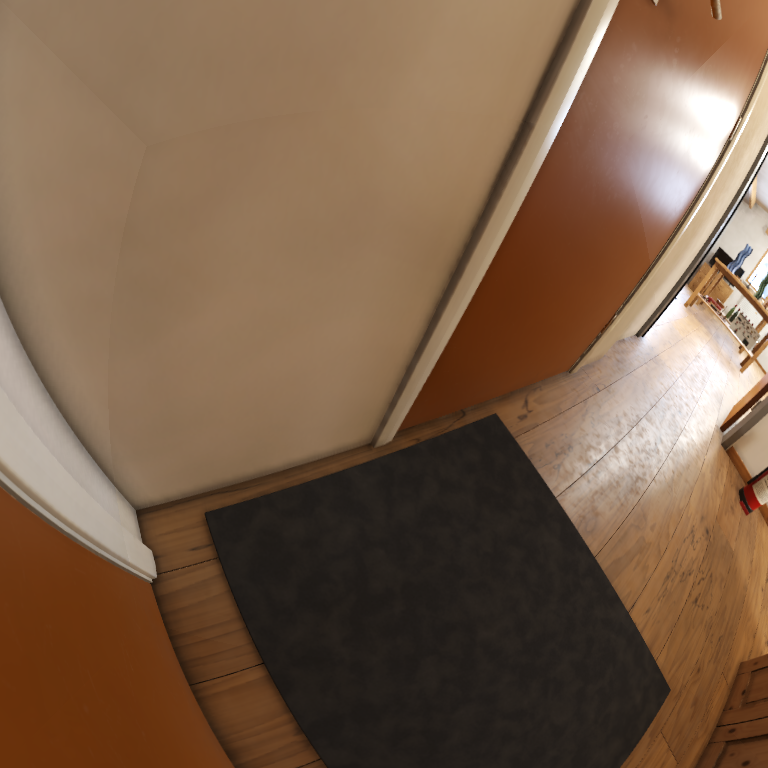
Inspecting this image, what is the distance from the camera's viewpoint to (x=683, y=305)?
10.673ft

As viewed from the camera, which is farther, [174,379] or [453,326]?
[453,326]

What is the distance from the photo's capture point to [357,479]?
674 mm

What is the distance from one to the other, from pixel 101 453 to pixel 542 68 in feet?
2.268

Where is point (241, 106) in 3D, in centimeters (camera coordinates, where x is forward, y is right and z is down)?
(17.7, -9.9, -19.4)

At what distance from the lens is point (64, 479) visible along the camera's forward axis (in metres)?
0.225

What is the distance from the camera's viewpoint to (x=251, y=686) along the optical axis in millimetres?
375

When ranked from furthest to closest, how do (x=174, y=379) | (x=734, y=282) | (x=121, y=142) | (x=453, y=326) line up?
(x=734, y=282)
(x=453, y=326)
(x=174, y=379)
(x=121, y=142)

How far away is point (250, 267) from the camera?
292 mm

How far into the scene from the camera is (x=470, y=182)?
329mm

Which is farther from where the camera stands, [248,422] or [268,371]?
[248,422]

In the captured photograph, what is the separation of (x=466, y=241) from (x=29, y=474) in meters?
0.507

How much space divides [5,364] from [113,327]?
4.41 inches

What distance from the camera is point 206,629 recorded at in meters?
0.414

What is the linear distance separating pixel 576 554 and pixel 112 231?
38.43 inches

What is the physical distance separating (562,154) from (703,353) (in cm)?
330.4

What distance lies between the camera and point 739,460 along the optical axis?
120.9 centimetres

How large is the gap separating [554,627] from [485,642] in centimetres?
17.5

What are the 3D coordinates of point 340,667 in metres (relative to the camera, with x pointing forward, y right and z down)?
(0.432, -0.070, 0.454)

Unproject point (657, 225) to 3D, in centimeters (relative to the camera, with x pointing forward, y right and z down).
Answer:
(63.4, 69.1, -40.1)

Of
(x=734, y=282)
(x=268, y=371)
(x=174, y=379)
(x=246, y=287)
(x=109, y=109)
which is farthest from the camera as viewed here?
(x=734, y=282)

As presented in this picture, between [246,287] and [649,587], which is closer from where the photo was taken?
[246,287]

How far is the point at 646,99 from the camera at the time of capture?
298 mm
